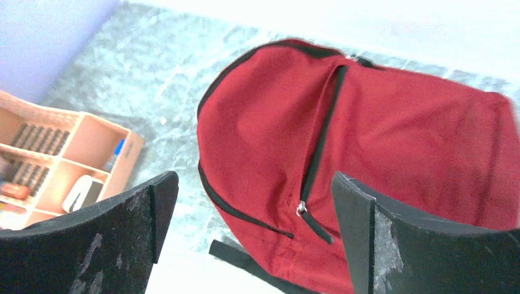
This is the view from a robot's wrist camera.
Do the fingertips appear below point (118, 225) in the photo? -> no
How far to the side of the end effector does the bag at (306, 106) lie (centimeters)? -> 6.7 cm right
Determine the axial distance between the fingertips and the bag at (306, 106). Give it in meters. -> 0.221 m
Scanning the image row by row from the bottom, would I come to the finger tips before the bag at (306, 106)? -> yes
